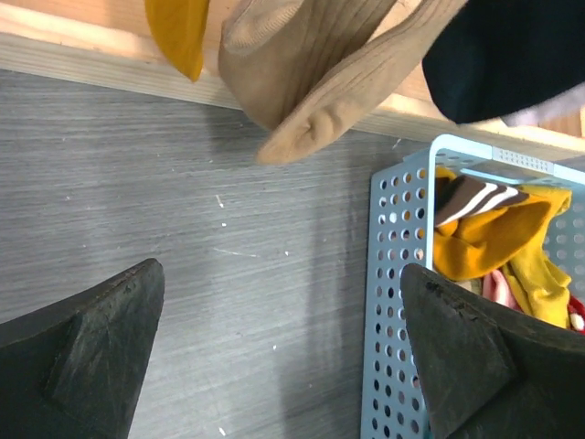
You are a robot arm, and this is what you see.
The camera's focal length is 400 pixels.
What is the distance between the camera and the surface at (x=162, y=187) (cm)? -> approx. 27.8 cm
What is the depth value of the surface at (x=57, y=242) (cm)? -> approx. 24.6 cm
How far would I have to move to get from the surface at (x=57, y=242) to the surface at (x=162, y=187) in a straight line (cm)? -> approx. 7.5 cm
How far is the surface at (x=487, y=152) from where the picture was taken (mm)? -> approx. 306 mm
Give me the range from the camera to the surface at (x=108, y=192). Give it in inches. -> approx. 10.3 in
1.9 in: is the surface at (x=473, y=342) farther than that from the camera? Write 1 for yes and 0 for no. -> 1
